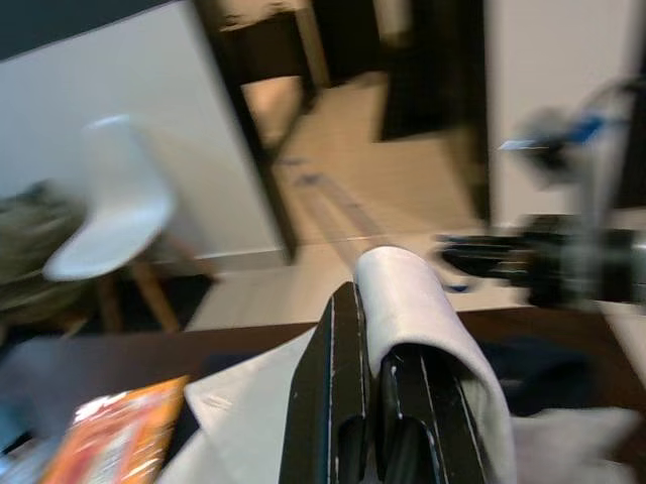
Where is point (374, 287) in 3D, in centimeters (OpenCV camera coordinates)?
(1.1, 1.0, 9.2)

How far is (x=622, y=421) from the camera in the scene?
0.280 metres

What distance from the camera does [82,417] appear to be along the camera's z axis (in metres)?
0.435

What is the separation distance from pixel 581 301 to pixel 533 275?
38 mm

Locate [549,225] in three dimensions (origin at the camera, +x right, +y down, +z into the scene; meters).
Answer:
(0.176, -0.014, 0.323)

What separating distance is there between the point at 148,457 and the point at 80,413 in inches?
5.35

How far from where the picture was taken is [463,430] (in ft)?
0.203

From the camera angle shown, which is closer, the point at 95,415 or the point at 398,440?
the point at 398,440

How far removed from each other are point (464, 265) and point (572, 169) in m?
0.113

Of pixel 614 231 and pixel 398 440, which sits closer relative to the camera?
pixel 398 440

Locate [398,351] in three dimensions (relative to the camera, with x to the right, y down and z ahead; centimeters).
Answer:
(1.3, 1.9, 7.3)

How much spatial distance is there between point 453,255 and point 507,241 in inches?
1.81

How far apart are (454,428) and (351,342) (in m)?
0.023

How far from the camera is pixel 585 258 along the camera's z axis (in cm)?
29.4

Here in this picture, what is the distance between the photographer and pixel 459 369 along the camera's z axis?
72 millimetres

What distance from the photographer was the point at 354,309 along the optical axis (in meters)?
0.089

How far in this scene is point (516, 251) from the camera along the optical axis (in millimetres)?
330

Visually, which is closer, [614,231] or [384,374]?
[384,374]

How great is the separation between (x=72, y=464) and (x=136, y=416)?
68 millimetres

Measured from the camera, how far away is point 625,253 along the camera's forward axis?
28.3cm

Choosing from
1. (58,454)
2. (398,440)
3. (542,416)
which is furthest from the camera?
(58,454)

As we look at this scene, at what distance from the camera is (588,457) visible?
0.828 feet

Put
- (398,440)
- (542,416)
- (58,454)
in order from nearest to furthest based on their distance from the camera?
(398,440) → (542,416) → (58,454)
